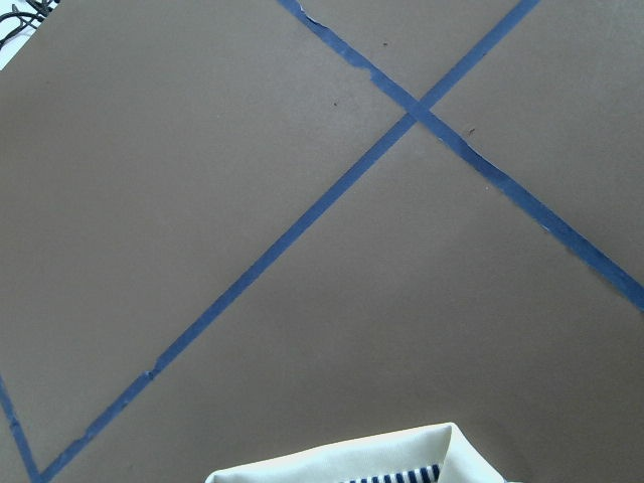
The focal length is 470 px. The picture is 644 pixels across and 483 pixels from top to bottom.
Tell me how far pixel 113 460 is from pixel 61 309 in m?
0.133

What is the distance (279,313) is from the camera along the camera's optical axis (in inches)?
12.44

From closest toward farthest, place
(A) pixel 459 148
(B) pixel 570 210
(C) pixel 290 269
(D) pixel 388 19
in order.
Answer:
(B) pixel 570 210
(A) pixel 459 148
(C) pixel 290 269
(D) pixel 388 19

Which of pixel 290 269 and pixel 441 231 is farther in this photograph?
pixel 290 269

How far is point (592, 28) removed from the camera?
28.6 centimetres

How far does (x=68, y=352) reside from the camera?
14.78 inches

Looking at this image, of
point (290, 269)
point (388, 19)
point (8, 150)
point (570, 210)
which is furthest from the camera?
point (8, 150)

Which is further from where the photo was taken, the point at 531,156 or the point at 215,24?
the point at 215,24

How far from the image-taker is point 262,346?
31.4 centimetres

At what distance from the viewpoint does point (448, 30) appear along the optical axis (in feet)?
1.055

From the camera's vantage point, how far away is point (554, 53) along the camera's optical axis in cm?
29.0

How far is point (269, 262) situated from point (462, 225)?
13.3 centimetres

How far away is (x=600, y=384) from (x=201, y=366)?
0.805ft

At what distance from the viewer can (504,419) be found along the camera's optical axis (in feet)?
0.824

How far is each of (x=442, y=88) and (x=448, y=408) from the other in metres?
0.203

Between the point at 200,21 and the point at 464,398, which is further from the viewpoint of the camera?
the point at 200,21

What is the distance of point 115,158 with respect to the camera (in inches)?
16.18

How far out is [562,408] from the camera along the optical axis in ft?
0.796

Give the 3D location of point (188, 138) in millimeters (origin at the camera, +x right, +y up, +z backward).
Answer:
(-111, 84, -385)

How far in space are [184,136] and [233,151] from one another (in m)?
0.053

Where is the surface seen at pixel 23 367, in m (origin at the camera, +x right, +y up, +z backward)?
(-0.251, -0.107, -0.389)

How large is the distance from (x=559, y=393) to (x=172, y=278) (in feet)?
0.884

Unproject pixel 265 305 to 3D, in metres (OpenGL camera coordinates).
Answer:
(-0.040, -0.045, -0.321)
